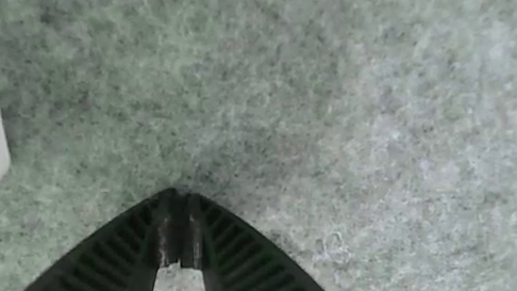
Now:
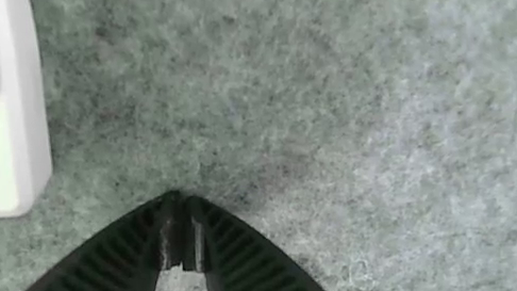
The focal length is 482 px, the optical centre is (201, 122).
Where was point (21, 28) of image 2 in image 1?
out of view
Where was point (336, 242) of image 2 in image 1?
[307, 216]
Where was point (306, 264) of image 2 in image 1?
[279, 240]
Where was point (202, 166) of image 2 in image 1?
[162, 148]
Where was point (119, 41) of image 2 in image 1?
[65, 26]
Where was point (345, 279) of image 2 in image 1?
[320, 253]
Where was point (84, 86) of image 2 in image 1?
[35, 74]
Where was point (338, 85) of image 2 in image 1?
[292, 55]
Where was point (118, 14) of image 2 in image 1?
out of view
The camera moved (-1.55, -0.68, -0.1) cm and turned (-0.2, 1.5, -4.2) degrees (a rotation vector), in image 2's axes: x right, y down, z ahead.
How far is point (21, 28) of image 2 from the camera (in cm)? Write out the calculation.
Match in image 1: out of view, so can't triangulate
Estimated depth ≈ 10.6 cm
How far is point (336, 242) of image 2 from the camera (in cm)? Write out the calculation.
Match in image 1: (307, 216)
Lens distortion: small
Without the rotation = (307, 216) rotated by (0.2, -1.5, 4.2) degrees = (287, 221)
Disparity in x = 287 - 336 = -49 px
Pixels from centre = 287 - 201 = 86 px
Depth = (focal length · move right - pixels from centre · move ahead) / disparity = (482 · (-1.55) - 86 · (-0.1)) / (-49) = (-747.1 - (-8.6)) / (-49) = -738.5 / (-49) = 15.1 cm
